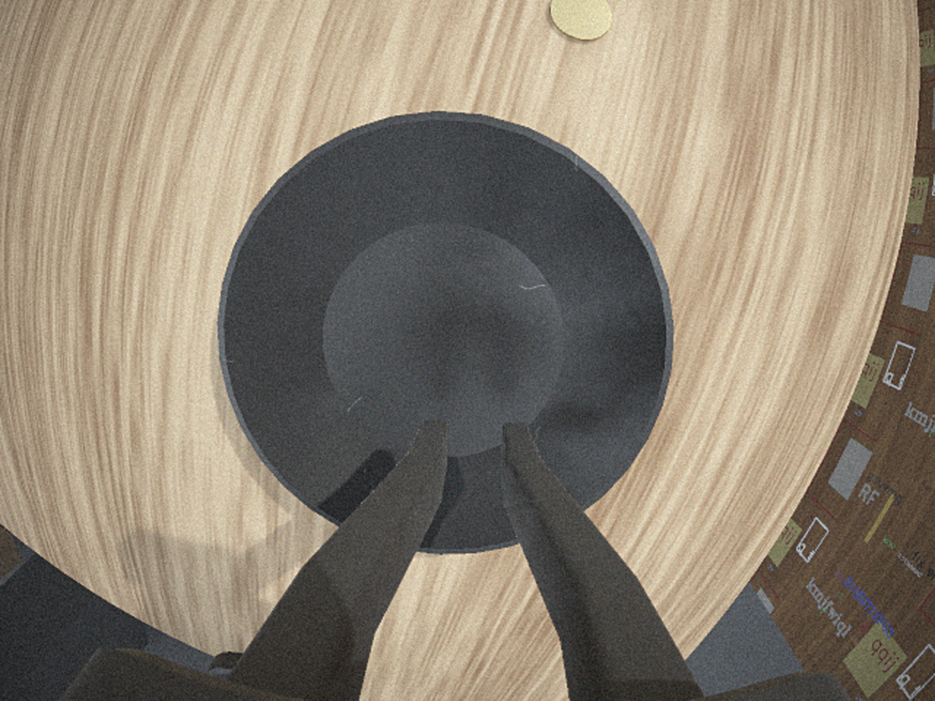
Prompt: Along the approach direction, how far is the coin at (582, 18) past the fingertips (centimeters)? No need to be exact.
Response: 3

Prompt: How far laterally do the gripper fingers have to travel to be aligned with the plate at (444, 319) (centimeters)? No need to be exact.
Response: left 1

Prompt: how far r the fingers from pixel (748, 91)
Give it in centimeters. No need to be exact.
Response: 18

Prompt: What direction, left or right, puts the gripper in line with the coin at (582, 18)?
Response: right

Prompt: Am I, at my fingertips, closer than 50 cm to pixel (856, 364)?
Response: yes

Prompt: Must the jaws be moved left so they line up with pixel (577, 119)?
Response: no

